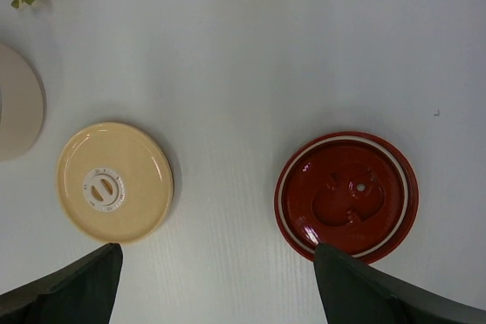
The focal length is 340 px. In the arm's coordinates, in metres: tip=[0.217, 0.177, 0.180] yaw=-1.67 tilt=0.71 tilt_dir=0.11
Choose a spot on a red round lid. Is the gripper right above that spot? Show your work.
Red round lid: at (348, 190)
Where the gripper would land: (251, 197)
Gap right in the image ≈ 0.084 m
Gap up in the image ≈ 0.007 m
Image right, in the arm's axes = (cos(yaw), sin(yaw)) = (cos(-1.67), sin(-1.67)) = (-0.099, -0.995)
Image up, in the arm's axes = (-sin(yaw), cos(yaw)) = (0.995, -0.099)
Move = gap right · image right + gap up · image up = 0.084 · (-0.099, -0.995) + 0.007 · (0.995, -0.099) = (-0.001, -0.084) m
Target = tip + move = (0.217, 0.177) + (-0.001, -0.084) = (0.216, 0.093) m
Length of the move = √((-0.001)² + (-0.084)²) = 0.084 m
Lined up (within 0.02 m)? 0.084 ≥ 0.02, so no
